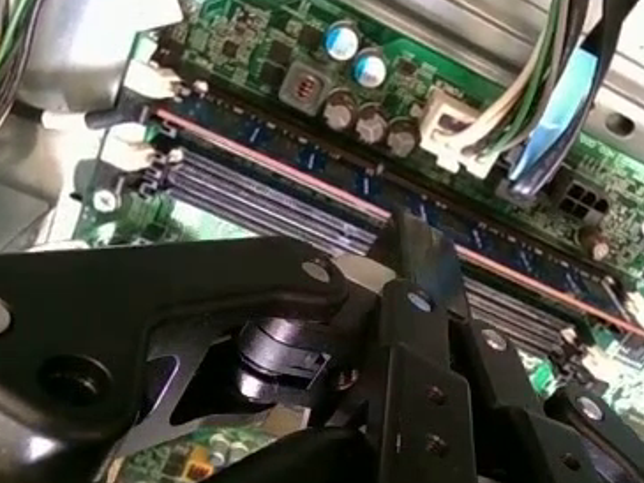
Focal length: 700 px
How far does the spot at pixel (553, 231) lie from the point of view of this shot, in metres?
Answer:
0.203 metres
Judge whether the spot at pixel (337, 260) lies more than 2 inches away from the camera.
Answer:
yep
